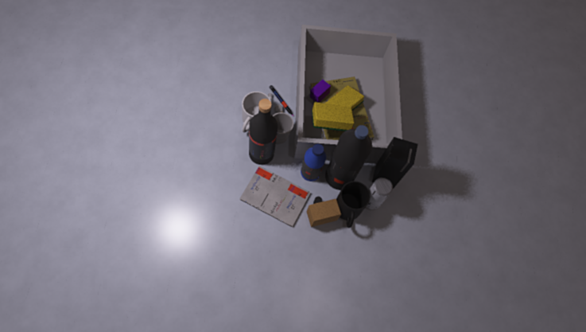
Could you estimate how much farther point 338,47 is from the camera than the bottle at 348,157, in meters? Number only.
Answer:
0.36
Could you estimate how far the sponge at 332,117 is from the camera, in meters? Number only.
Answer:
1.38
What's the range from the camera to the box at 323,212, in meters? Number only.
Answer:
1.34
Given point 9,224 and point 353,77, return the one farther from the camera.
Answer:
point 353,77
